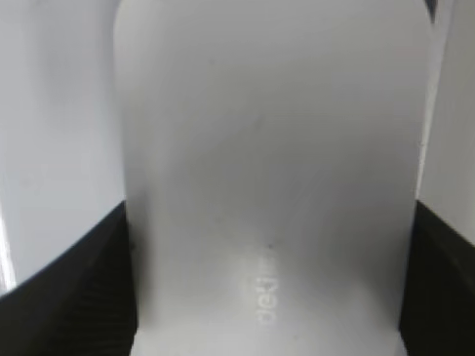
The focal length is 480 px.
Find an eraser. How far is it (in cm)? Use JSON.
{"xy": [269, 109], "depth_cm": 9.1}
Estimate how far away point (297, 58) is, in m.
0.09
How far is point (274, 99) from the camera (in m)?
0.09
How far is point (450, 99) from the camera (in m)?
0.16
